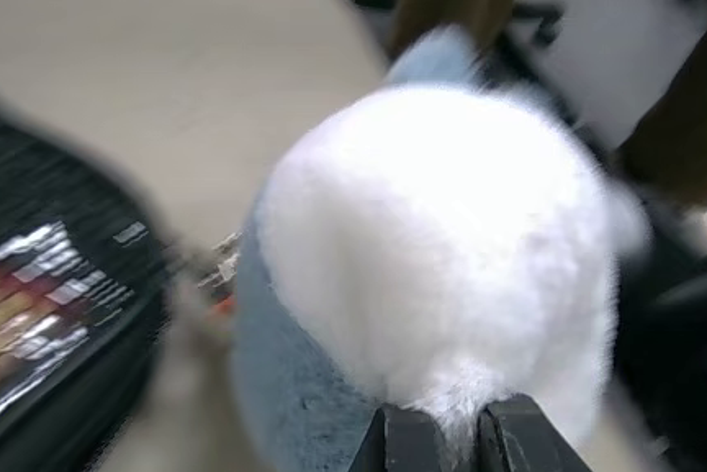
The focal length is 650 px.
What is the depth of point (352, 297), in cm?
9.0
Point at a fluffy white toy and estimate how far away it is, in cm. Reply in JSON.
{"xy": [426, 269], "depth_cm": 8.5}
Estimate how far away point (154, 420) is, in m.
0.14
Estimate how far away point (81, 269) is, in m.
0.14
